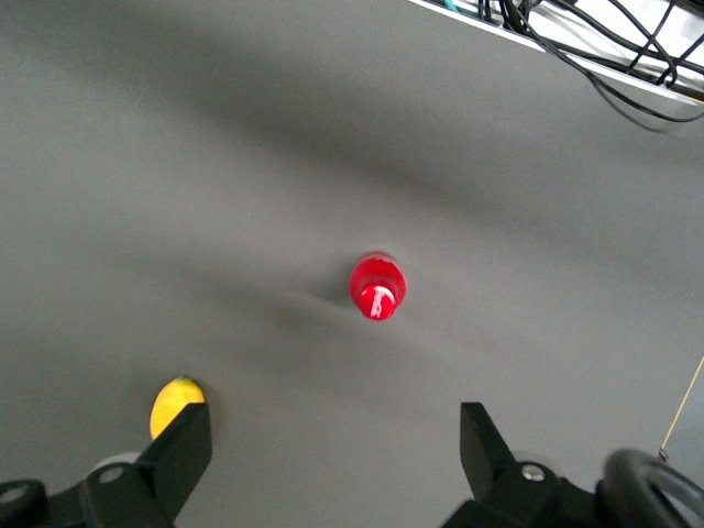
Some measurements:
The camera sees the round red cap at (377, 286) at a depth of 0.30 metres.
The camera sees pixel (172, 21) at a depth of 0.47 metres.
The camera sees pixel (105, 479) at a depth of 0.09 metres.
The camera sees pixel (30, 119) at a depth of 0.48 metres.
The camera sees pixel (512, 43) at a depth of 0.46 metres.
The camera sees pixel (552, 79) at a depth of 0.46 metres.
